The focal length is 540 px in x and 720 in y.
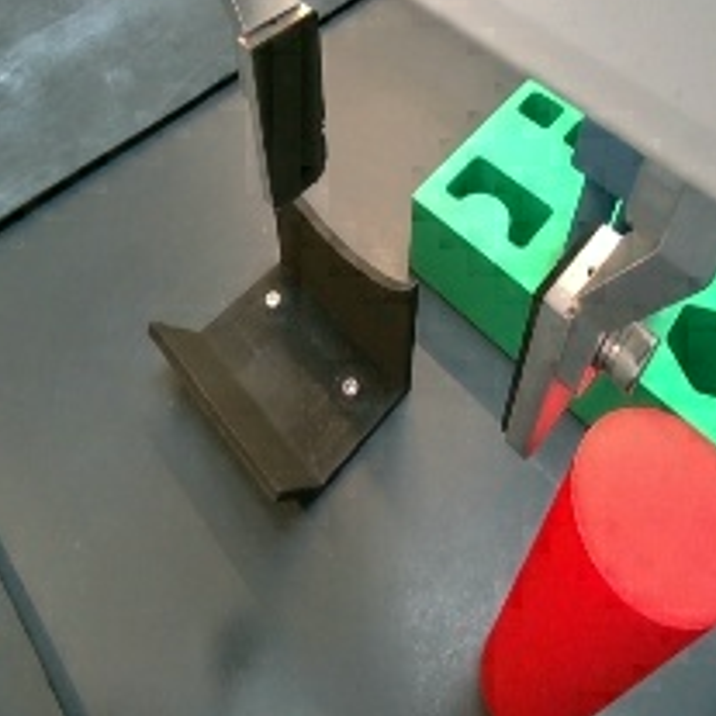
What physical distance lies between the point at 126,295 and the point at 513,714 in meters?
0.315

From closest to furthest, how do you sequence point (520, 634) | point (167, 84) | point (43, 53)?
1. point (520, 634)
2. point (43, 53)
3. point (167, 84)

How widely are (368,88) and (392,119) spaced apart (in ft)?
0.133

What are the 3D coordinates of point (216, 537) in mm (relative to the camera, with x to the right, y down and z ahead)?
(-79, 76, 301)

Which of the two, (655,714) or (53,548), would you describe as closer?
(655,714)

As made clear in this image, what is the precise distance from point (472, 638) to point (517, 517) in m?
0.059

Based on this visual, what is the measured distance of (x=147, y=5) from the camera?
46.3 cm

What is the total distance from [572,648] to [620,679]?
0.051 ft

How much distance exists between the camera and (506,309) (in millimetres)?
334

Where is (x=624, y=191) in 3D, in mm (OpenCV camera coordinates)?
(129, -60, 258)

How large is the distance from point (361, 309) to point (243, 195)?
0.506 feet

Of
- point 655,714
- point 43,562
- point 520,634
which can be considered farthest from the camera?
point 43,562

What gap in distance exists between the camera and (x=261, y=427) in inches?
12.33

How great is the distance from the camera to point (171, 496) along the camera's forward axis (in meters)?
0.313

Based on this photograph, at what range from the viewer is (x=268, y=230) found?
1.346ft

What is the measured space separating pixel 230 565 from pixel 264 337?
0.114m

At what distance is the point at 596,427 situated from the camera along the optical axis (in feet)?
0.512

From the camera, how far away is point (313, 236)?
33.4 cm

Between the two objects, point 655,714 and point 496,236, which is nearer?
point 655,714

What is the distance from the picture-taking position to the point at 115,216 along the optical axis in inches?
16.56

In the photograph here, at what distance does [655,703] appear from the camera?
0.836 feet

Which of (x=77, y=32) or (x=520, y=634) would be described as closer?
(x=520, y=634)

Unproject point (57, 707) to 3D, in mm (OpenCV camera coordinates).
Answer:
(-142, 124, 251)
